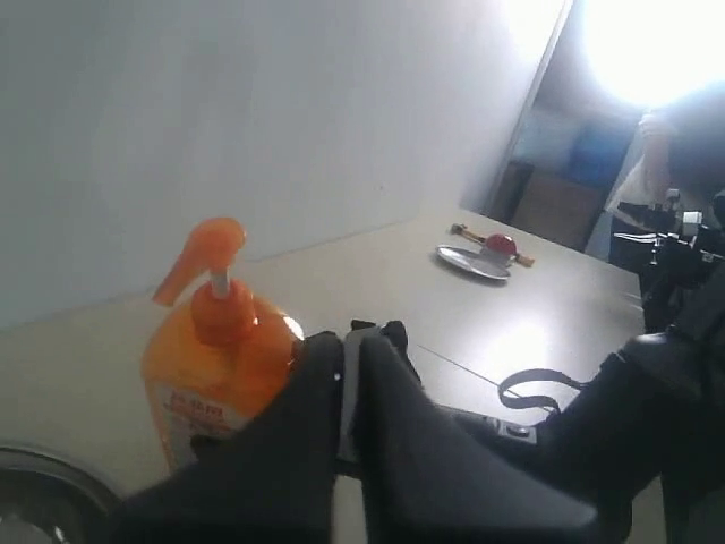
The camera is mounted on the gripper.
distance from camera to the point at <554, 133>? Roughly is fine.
2.79 m or so.
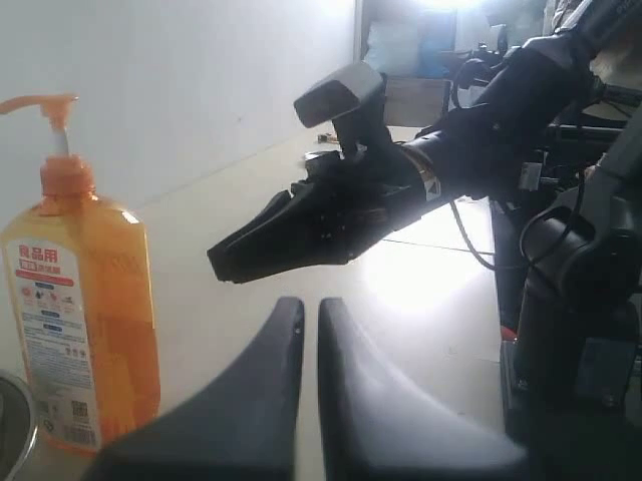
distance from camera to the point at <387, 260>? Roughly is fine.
0.77 m or so.
